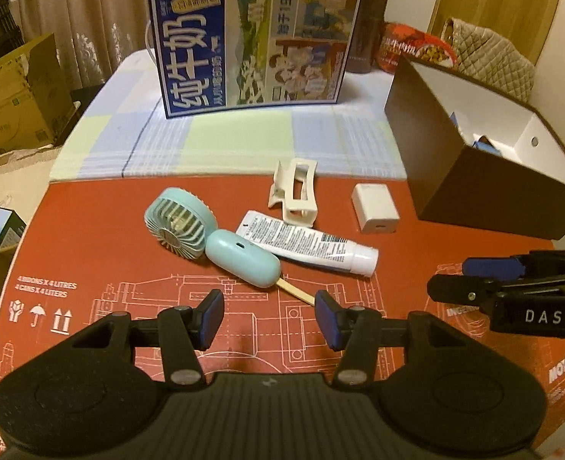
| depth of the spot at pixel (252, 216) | 297 mm |
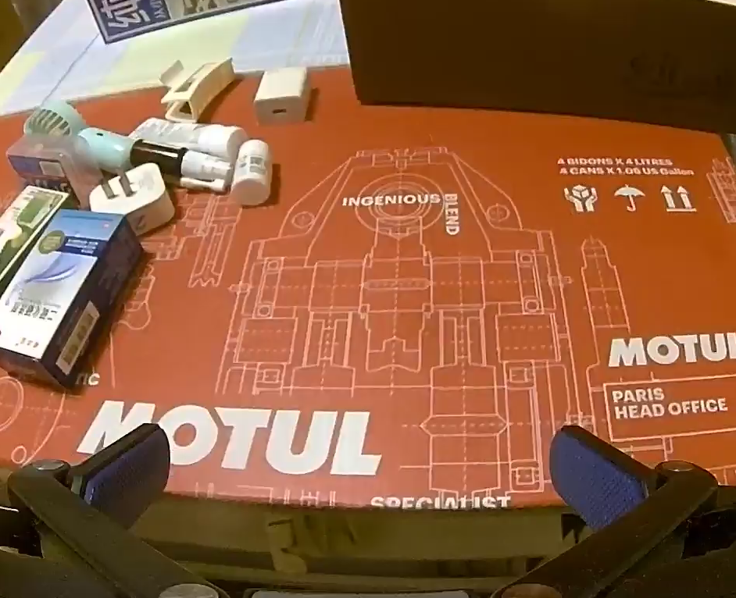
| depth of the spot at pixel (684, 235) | 352 mm |
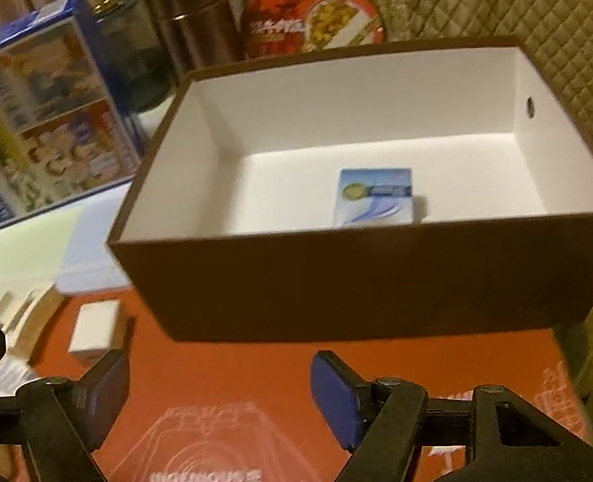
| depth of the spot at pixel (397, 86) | 449 mm |
